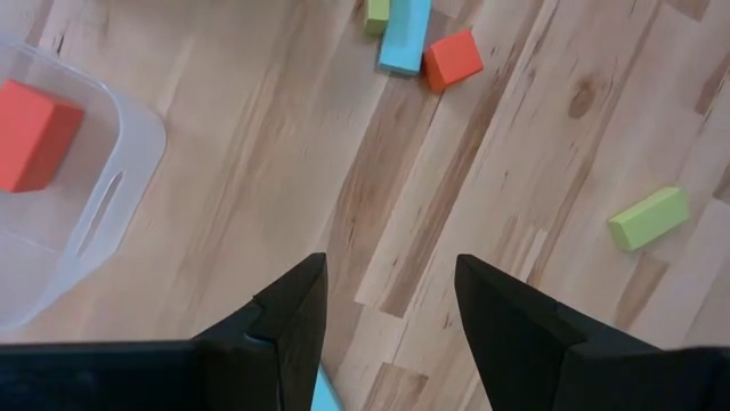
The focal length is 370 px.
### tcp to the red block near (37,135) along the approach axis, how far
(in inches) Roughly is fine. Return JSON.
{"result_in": 5}

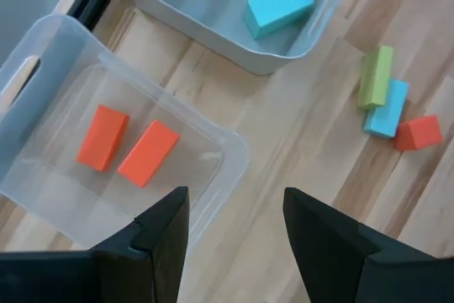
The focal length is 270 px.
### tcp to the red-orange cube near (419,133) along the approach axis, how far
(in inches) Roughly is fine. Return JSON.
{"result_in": 7}

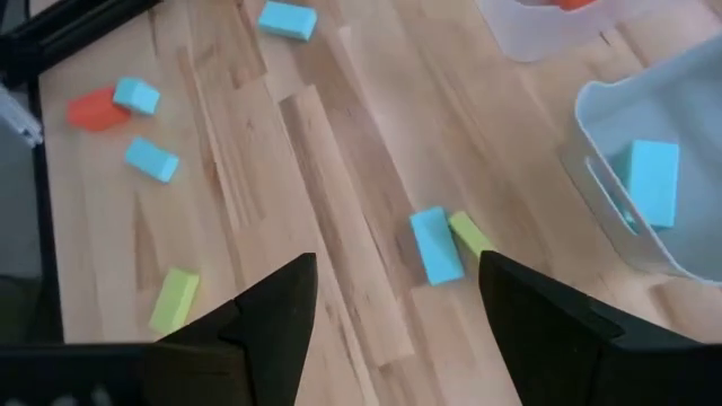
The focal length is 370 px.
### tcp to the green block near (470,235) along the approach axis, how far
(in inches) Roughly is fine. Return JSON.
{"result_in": 6}

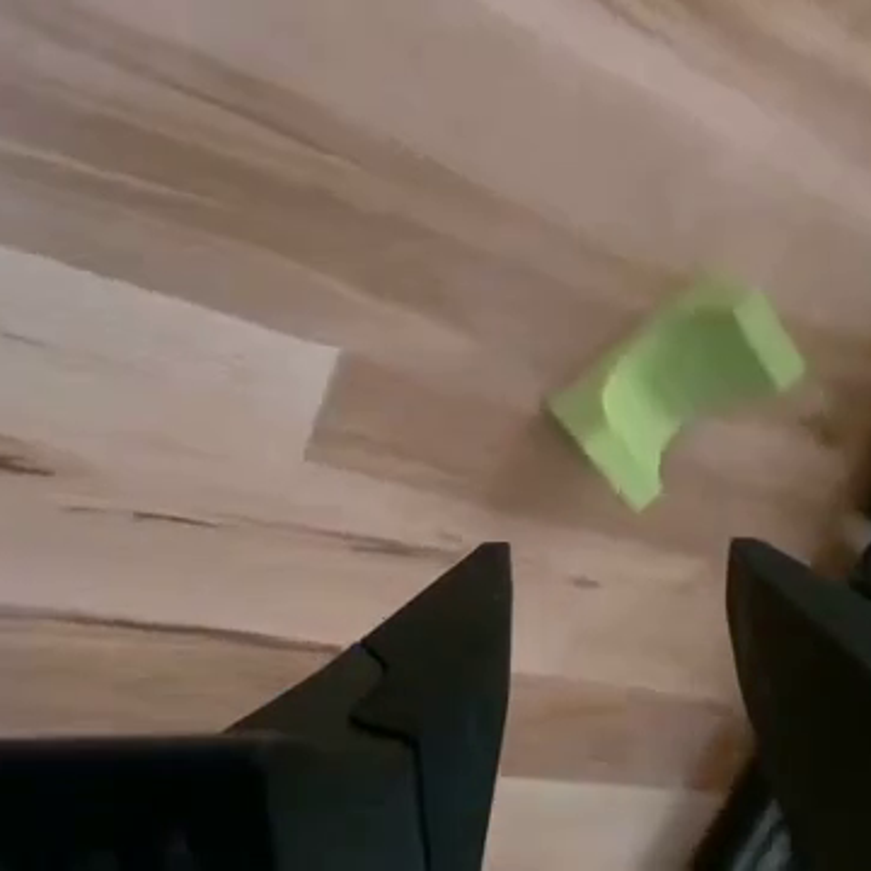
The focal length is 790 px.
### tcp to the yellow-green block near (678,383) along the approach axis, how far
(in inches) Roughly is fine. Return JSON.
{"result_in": 5}

